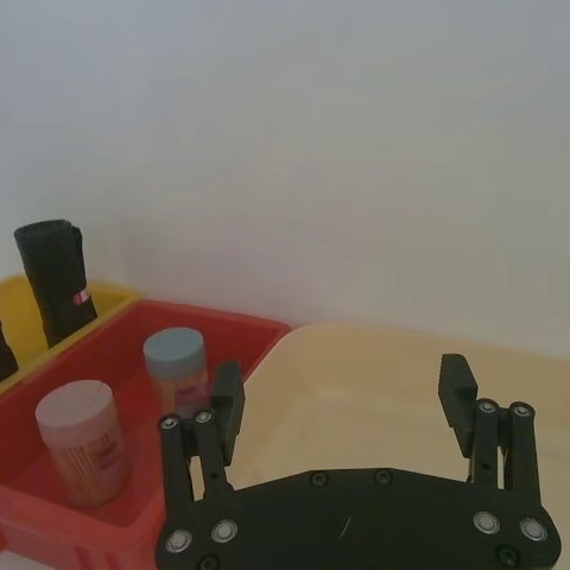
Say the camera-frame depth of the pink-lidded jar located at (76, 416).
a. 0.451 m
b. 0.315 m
b.
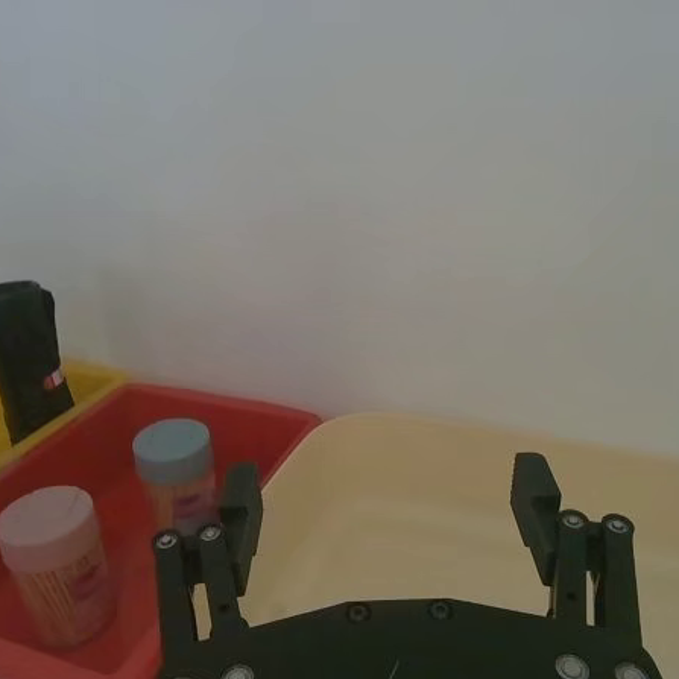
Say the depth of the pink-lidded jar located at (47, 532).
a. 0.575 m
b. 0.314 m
b.
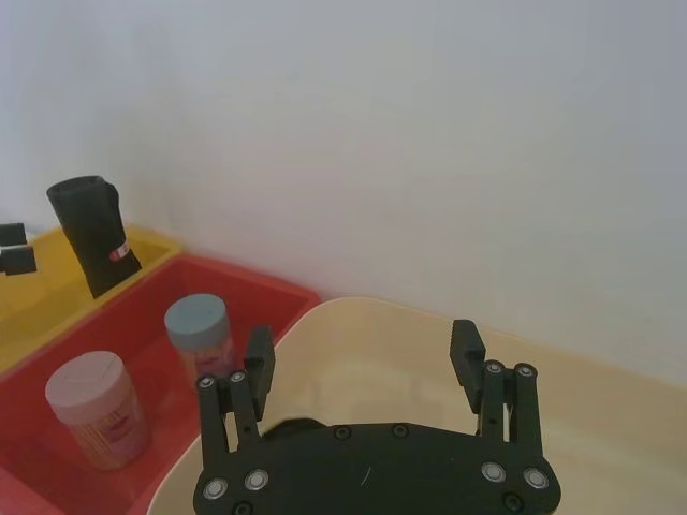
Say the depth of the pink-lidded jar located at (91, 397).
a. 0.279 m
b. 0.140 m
a.
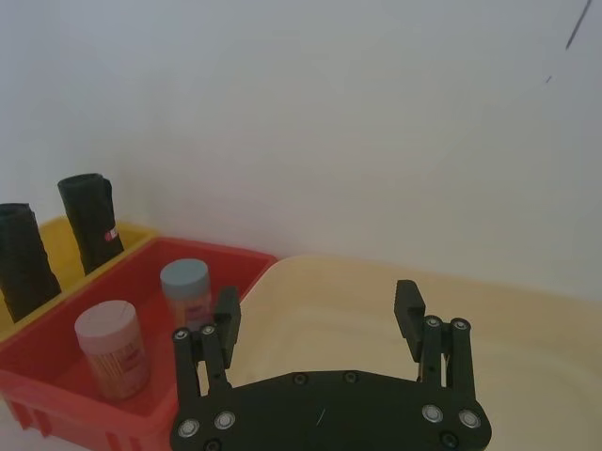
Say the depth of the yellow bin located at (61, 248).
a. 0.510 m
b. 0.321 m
a.
